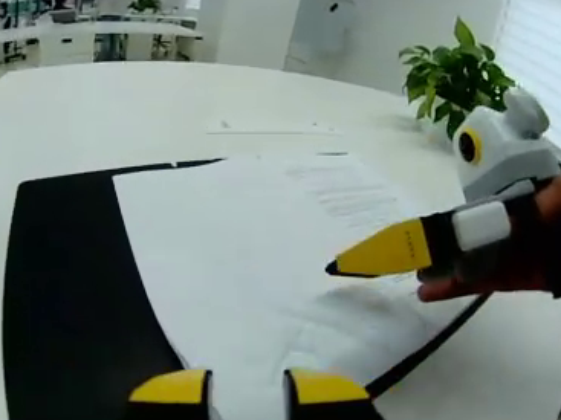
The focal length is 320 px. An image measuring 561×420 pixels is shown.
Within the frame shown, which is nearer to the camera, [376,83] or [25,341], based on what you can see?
[25,341]

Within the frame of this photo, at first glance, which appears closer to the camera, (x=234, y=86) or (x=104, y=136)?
(x=104, y=136)

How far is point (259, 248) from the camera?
27.6 centimetres

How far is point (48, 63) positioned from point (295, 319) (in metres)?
2.29

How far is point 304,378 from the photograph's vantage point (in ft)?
0.32

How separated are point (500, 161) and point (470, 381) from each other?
17.6 centimetres

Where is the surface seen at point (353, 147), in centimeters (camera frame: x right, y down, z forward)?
(13.8, -11.7, 58.3)

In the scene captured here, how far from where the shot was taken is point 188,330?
0.19 metres

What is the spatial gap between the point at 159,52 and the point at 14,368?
522.7cm

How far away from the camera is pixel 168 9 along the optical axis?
504.5cm

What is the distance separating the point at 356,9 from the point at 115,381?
350.5 centimetres

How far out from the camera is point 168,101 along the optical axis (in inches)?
22.33

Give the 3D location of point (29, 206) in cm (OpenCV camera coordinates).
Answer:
(-24.0, -0.6, 24.2)

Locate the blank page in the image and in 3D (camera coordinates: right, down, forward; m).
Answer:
[243, 271], at (-0.029, 0.048, 0.249)

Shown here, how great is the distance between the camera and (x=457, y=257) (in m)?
0.17

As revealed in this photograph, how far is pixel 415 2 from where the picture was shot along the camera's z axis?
2278 millimetres

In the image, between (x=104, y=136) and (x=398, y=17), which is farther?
(x=398, y=17)

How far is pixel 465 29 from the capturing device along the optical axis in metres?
0.74
